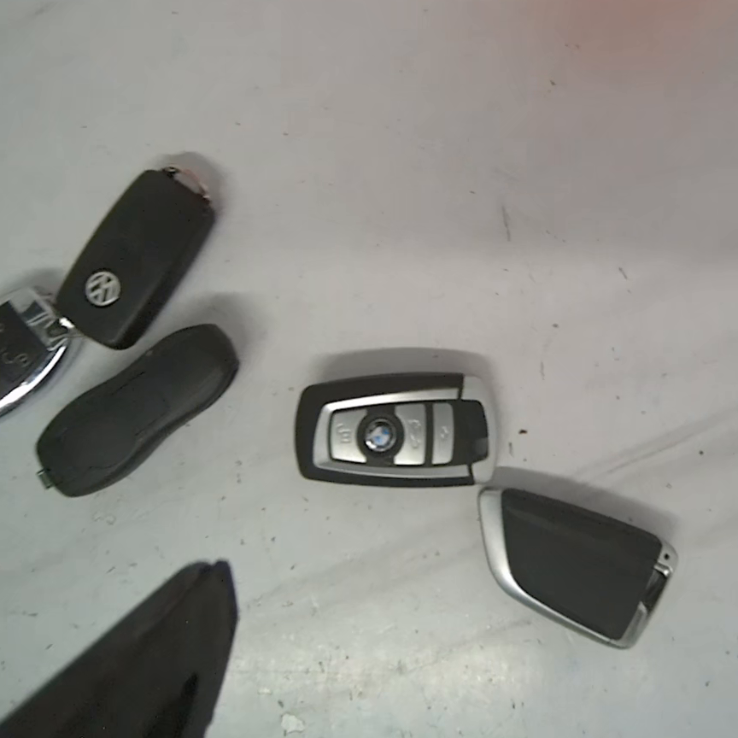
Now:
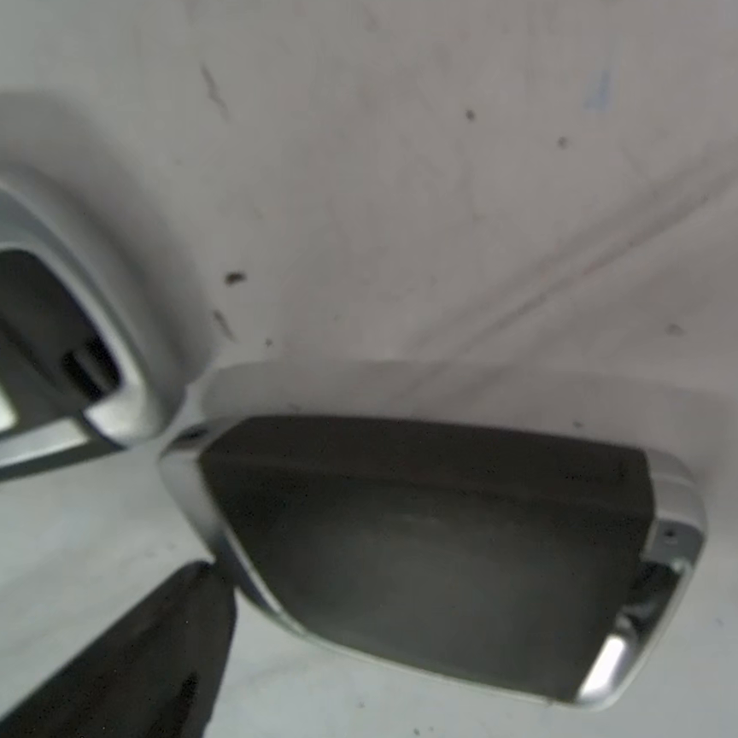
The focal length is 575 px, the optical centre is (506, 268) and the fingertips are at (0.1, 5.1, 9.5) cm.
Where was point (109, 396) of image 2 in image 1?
[481, 460]
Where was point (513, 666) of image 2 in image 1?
[596, 624]
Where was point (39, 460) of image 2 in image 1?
[447, 479]
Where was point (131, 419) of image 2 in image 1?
[483, 472]
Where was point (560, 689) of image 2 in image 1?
[613, 637]
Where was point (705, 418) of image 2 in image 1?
[677, 526]
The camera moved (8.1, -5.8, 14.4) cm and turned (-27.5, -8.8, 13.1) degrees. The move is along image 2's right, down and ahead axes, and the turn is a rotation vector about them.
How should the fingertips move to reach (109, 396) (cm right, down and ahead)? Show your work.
Same point in image 1: (481, 460)
Lens distortion: small
With the camera's turn undone = (481, 460) rotated by (27.5, 8.8, -13.1) degrees = (581, 169)
Shift in x = 581 - 109 = 472 px
Pixels from centre = 581 - 506 = 75 px
Depth = (focal length · move right - pixels from centre · move ahead) / shift = (575 · 8.1 - 75 · 14.4) / 472 = (4657.5 - 1080) / 472 = 3577.5 / 472 = 7.6 cm
Right of the camera = (x - centre x) · depth / focal length = (109 - 506) · 7.6 / 575 = -5.2 cm
Down from the camera = (y - centre y) · depth / focal length = (396 - 268) · 7.6 / 575 = 1.7 cm
From the fingertips = (right, down, depth) - fingertips = (-5.2, 1.7, 7.6) - (0.1, 5.1, 9.5) = (-5.3, -3.4, -1.9) cm
Is that point where the fingertips would close? no
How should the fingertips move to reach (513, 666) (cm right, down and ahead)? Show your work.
Same point in image 1: (596, 624)
Lens distortion: small
With the camera's turn undone = (596, 624) rotated by (27.5, 8.8, -13.1) degrees = (712, 285)
Shift in y = 285 - 666 = -381 px
Pixels from centre = 285 - 268 = 17 px
Depth = (focal length · move down - pixels from centre · move ahead) / shift = (575 · (-5.8) - 17 · 14.4) / (-381) = (-3335 - 244.8) / (-381) = -3579.8 / (-381) = 9.4 cm
Right of the camera ≈ 0.1 cm
Down from the camera ≈ 6.1 cm
From the fingertips = (right, down, depth) - fingertips = (0.1, 6.1, 9.4) - (0.1, 5.1, 9.5) = (0.0, 1.0, -0.1) cm
Is that point where the fingertips would close? yes
